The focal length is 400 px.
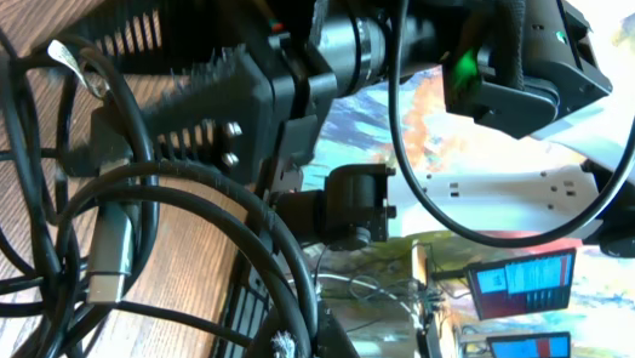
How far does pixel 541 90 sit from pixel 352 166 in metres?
0.232

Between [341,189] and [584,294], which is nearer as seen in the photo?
[341,189]

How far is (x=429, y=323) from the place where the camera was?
4.505ft

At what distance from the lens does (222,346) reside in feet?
1.282

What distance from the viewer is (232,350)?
0.393 meters

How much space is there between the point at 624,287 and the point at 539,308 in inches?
17.33

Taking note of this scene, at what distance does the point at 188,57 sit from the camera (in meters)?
0.199

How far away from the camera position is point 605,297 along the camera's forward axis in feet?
5.915

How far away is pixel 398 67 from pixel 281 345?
0.170 metres

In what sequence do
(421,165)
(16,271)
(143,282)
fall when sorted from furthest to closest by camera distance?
(421,165) > (143,282) > (16,271)

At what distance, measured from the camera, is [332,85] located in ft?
0.519

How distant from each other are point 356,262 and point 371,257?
0.071m

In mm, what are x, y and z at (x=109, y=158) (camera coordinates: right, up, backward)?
(-80, 8, -148)

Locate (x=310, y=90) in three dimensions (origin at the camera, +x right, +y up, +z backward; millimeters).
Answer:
(-3, 35, -154)

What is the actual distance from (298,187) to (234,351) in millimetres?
233

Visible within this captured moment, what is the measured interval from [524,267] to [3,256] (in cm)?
152.8

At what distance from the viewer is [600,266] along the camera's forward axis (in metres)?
1.640

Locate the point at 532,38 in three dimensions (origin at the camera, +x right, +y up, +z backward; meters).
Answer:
(0.116, 0.076, -0.213)

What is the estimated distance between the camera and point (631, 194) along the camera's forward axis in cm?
34.7

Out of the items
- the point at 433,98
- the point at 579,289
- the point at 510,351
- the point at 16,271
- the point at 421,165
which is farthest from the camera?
the point at 510,351

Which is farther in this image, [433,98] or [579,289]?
[579,289]

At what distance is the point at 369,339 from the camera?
5.026 feet

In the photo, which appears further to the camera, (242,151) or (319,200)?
(319,200)
